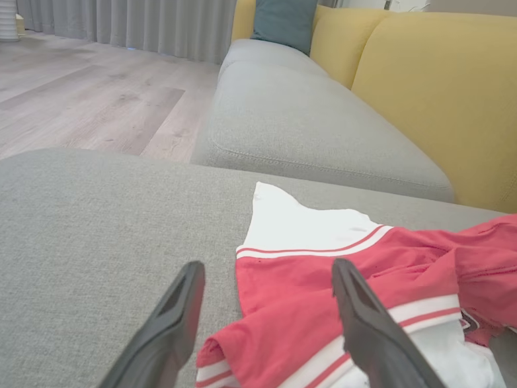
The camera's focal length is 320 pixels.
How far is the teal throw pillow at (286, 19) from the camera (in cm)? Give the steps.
Real size ≈ 43.1 cm
Opposite edges: (254, 14), (312, 23)
Size in pixels = √((312 - 254)² + (23 - 14)²) = 59 px
Depth = focal length · real size / size in pixels = 320 · 43.1 / 59 = 233.8 cm
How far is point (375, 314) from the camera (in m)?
0.08
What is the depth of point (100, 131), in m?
1.37
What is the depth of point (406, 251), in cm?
26.5
